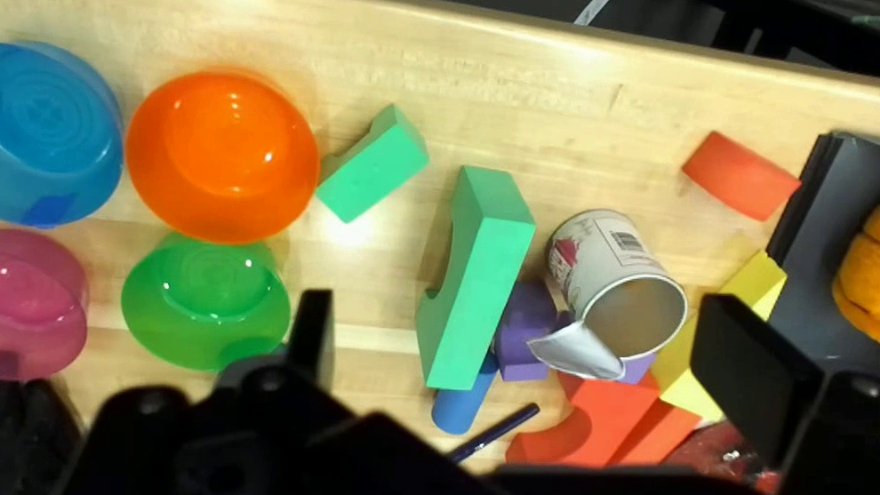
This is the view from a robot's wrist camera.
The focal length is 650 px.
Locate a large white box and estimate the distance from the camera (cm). I can't see the large white box here.
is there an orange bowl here yes
